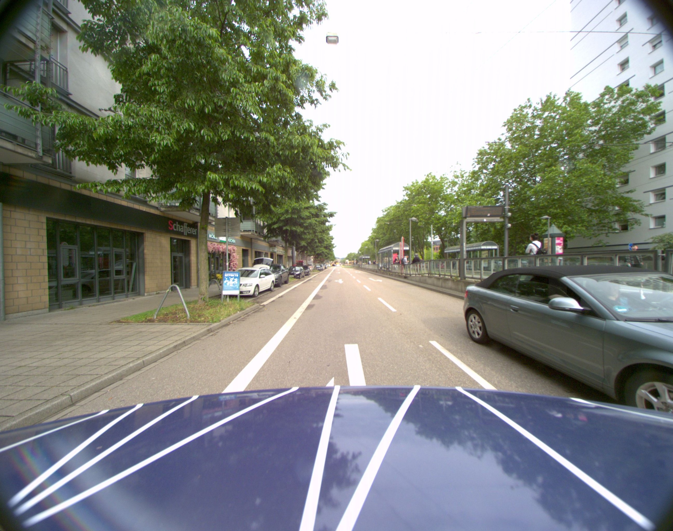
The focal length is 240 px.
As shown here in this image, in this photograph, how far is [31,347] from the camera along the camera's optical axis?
480cm

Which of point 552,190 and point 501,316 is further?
point 552,190

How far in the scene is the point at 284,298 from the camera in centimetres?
1221

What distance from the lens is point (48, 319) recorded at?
7.07 meters

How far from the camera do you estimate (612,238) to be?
29.7m

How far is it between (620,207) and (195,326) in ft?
138

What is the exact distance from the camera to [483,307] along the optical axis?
3970 mm

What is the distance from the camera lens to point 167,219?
12394 mm

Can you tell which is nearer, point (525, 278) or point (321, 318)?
point (525, 278)

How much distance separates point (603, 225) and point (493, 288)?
3615cm

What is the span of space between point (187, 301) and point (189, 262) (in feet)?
16.0

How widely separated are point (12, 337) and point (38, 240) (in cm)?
332

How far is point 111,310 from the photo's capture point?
8428 mm

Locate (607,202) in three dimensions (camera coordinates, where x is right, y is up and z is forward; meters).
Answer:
(29.32, 7.10, 25.69)

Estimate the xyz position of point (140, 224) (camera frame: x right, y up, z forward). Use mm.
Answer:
(-8777, 1959, 10524)

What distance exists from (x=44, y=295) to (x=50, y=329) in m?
2.22

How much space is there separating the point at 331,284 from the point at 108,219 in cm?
1387

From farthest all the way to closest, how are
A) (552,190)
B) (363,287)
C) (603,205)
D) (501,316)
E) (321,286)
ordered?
(552,190) → (603,205) → (321,286) → (363,287) → (501,316)

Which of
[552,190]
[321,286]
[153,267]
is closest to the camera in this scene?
[153,267]

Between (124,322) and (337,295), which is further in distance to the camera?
(337,295)

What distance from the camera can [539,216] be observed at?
91.9 feet

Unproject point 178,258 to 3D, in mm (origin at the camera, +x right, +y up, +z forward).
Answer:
(-10208, 586, 15106)

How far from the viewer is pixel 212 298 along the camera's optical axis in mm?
11255
